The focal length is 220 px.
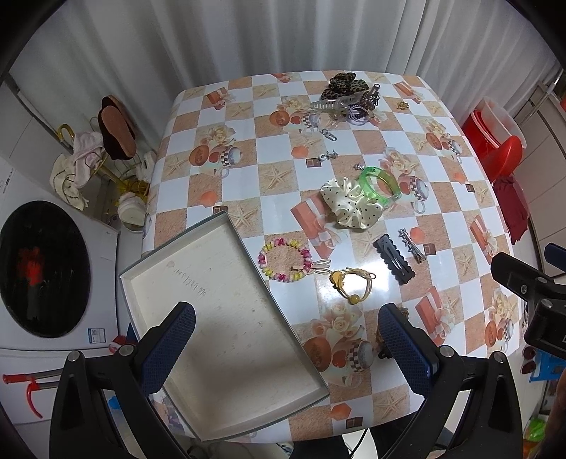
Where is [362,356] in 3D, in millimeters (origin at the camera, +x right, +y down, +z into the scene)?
(98, 147, 237)

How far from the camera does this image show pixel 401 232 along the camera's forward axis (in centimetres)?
27.5

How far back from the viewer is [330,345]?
0.244 meters

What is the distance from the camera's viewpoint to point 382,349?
9.34 inches

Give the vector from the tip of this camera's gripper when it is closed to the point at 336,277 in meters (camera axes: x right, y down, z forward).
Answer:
(0.064, 0.010, 0.134)

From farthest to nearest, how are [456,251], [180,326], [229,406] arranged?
[456,251] → [229,406] → [180,326]

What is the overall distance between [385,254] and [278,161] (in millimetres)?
205

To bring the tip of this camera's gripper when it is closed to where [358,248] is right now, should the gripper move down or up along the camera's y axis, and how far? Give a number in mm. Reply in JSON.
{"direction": "up", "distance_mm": 25}

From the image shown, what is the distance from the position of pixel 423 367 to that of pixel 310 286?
0.206 metres

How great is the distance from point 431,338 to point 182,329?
30.8 cm

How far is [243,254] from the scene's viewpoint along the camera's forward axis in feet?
0.917

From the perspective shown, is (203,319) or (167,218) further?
(167,218)

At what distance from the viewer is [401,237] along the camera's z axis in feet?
0.898

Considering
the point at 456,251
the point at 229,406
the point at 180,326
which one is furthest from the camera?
the point at 456,251

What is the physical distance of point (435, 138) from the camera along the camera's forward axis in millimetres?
316

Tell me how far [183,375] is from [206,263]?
6.39 inches

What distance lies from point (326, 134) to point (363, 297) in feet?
0.847

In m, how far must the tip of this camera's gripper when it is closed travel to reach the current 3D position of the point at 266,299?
0.140

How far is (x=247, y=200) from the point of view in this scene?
11.81 inches

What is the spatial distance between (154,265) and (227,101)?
0.337 meters

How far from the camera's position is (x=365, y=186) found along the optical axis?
0.890ft

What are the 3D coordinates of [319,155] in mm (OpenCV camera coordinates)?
(52, -132, 314)

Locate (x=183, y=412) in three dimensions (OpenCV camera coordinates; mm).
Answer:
(-147, 246, 215)

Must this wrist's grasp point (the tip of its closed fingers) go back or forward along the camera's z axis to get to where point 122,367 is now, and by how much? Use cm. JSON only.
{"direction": "back", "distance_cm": 7.9}

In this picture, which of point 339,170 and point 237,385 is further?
point 339,170

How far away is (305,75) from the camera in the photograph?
0.377 meters

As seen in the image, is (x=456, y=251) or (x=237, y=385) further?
(x=456, y=251)
